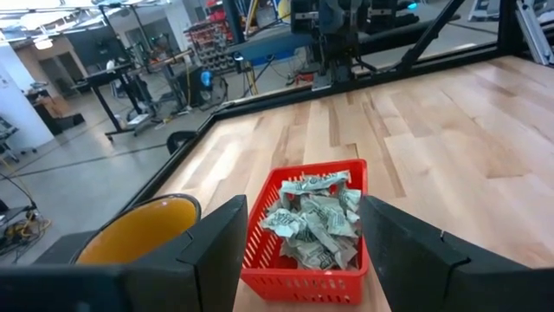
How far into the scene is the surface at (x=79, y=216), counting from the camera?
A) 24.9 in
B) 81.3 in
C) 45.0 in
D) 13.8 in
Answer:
B
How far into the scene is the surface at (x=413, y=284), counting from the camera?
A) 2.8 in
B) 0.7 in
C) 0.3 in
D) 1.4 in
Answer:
A
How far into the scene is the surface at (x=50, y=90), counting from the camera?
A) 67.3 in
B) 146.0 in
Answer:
B
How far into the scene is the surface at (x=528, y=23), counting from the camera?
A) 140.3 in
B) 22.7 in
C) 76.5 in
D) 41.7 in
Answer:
B
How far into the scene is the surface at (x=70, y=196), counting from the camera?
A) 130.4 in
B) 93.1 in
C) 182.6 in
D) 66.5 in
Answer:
B
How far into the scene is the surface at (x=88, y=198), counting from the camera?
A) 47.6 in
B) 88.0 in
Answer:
B
